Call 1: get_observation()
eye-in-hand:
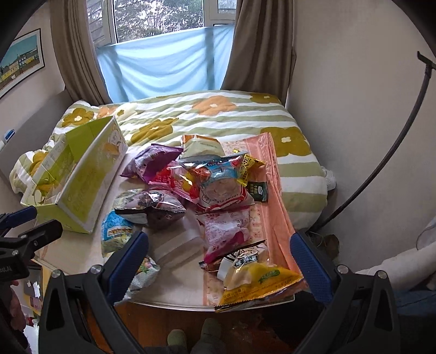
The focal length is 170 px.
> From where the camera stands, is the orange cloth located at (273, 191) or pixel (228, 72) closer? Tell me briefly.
Should be the orange cloth located at (273, 191).
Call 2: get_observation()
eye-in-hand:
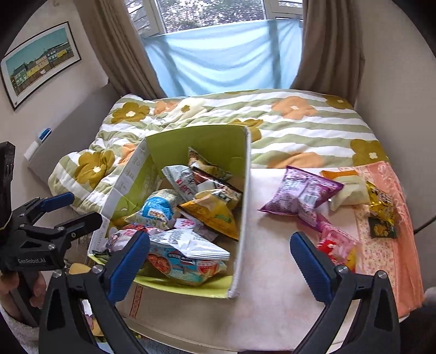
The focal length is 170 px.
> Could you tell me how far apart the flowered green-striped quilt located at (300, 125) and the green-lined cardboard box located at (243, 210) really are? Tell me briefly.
Around 76.4 cm.
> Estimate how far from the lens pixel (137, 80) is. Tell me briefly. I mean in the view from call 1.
Somewhere near 125.2 cm.
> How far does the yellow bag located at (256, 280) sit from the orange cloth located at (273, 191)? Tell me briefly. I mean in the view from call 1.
Straight line: 16.9 cm.
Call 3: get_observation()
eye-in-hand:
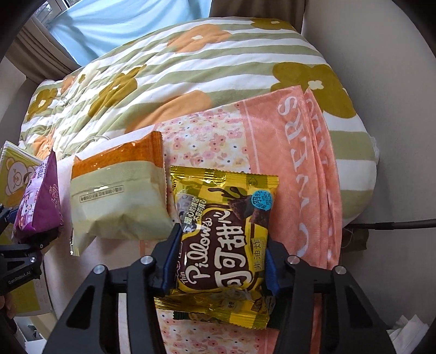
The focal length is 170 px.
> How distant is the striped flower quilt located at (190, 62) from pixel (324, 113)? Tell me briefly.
Just about 45.9 cm.
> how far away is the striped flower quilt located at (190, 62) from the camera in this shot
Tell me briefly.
The depth is 46.1 cm.
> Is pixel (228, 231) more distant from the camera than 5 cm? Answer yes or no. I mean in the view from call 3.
Yes
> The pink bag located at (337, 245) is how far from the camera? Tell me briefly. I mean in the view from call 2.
I'd estimate 20.0 cm.
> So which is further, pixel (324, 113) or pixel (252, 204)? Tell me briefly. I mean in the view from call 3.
It's pixel (324, 113).
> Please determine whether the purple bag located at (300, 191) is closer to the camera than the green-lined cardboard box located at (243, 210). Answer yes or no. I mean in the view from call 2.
No
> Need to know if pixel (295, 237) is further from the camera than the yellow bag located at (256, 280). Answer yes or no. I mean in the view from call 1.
No
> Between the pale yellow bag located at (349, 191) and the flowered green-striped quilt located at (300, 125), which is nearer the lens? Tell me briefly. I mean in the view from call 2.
The pale yellow bag.
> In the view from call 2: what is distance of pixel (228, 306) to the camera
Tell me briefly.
23.8 cm.
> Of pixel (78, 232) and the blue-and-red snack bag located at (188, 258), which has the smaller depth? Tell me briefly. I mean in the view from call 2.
Pixel (78, 232), by the look of it.
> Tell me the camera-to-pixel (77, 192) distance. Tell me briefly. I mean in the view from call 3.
About 9.9 cm.
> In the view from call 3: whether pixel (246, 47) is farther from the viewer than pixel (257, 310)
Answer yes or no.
Yes
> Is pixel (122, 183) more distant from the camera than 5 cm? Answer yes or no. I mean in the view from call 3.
Yes
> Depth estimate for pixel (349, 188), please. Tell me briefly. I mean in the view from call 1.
60.9 cm or so.
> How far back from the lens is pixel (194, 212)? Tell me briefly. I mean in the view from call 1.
32.7 cm from the camera.
